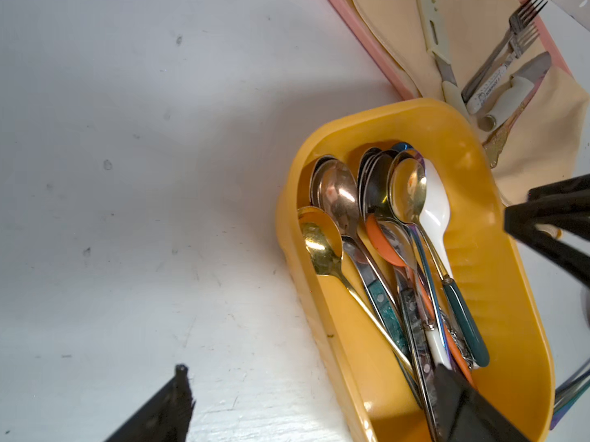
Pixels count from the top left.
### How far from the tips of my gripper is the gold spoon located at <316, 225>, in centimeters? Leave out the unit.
9.8

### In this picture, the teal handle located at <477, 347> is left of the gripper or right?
right

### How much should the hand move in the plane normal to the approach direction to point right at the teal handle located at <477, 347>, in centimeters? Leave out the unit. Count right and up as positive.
[14.4, -10.8]

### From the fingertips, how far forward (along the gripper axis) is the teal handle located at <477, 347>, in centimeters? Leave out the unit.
10.7

